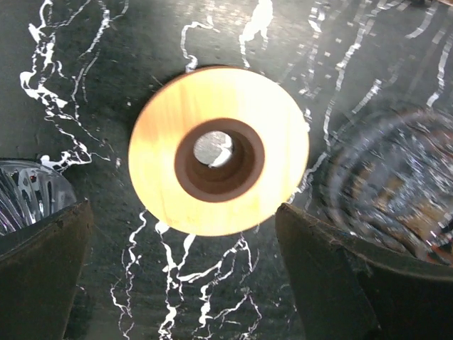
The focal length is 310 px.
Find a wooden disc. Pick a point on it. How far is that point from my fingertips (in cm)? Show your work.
Where the fingertips would meet: at (182, 208), depth ≈ 14.9 cm
Wooden disc: at (212, 201), depth ≈ 21.6 cm
Ahead = object depth - fingertip depth = 21.6 - 14.9 = 6.7 cm
Right of the fingertips ≈ 2.0 cm
Down from the fingertips ≈ 0.3 cm
Distance = √(ahead² + right² + down²) = √(6.7² + 2.0² + 0.3²) = 7.0 cm
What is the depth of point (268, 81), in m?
0.18
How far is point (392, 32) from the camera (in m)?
0.20
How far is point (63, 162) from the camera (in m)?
0.22
